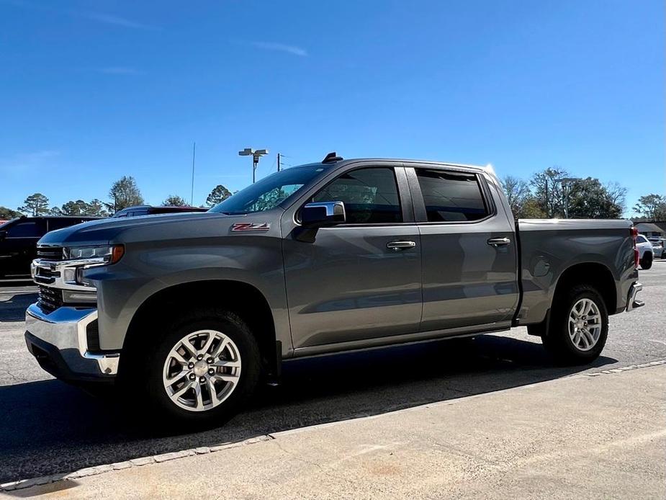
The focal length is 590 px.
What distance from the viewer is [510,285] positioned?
5461 millimetres

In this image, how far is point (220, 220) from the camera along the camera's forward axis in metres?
4.18

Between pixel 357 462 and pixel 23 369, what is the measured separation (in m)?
4.16

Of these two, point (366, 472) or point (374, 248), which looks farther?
point (374, 248)

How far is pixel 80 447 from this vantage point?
12.5ft

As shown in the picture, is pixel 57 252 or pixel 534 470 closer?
pixel 534 470

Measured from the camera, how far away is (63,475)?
10.8ft

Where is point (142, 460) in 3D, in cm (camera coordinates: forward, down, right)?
(353, 126, -115)

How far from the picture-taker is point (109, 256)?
3789mm

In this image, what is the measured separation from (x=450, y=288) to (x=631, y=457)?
1988 mm

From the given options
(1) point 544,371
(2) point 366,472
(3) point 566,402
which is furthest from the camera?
(1) point 544,371

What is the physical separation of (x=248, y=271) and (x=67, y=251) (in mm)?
1201

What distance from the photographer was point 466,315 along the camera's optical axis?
17.1 feet

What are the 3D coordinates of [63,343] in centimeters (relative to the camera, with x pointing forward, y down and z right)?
(376, 60, -173)

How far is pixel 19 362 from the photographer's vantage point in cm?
621

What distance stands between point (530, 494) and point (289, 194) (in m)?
2.72

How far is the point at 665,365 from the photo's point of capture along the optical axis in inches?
234

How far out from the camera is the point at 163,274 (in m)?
3.87

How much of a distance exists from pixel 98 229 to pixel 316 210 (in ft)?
4.88

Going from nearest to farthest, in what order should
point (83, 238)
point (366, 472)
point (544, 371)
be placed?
point (366, 472) < point (83, 238) < point (544, 371)

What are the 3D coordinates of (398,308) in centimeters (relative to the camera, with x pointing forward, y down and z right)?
(478, 48, 53)

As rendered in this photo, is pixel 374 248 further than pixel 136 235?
Yes

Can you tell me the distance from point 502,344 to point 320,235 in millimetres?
3910
